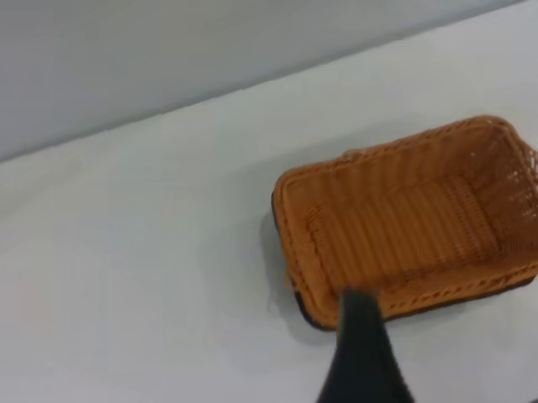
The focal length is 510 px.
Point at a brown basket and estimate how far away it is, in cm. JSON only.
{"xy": [403, 226], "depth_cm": 69.8}
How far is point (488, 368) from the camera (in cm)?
66.3
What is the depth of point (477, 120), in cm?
64.4
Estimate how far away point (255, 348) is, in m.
0.66
